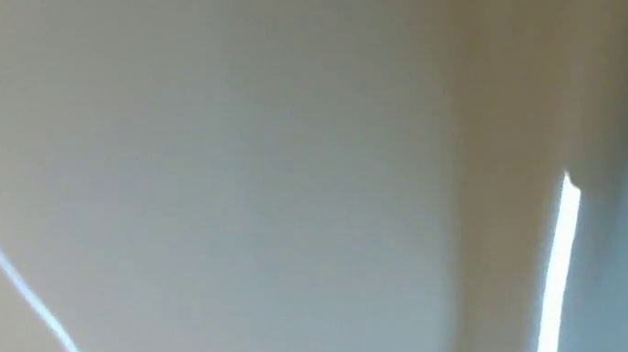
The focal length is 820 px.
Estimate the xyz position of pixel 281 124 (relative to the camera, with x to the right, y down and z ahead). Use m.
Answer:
(-0.006, -0.009, 0.145)

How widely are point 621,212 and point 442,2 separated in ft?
0.176

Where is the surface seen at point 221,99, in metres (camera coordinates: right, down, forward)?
(-0.016, -0.013, 0.143)

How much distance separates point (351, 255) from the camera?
0.525 ft

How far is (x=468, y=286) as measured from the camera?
0.162m

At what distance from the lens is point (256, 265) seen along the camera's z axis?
163 millimetres

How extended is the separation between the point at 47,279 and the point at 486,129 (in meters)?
0.091

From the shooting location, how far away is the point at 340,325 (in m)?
0.170

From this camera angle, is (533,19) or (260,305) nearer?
(533,19)

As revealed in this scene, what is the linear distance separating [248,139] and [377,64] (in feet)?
0.089

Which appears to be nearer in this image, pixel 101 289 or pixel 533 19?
pixel 533 19

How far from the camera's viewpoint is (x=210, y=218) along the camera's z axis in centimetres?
15.7

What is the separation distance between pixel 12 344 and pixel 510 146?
4.40 inches

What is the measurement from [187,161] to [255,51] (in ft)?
0.084

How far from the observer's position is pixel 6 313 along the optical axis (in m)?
0.173

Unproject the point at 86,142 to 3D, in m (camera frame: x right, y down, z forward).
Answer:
(-0.040, -0.006, 0.150)

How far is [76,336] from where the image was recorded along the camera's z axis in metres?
0.175

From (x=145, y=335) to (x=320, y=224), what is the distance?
0.156ft

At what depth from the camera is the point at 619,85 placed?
13.7 cm

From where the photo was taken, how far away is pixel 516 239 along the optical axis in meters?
0.156
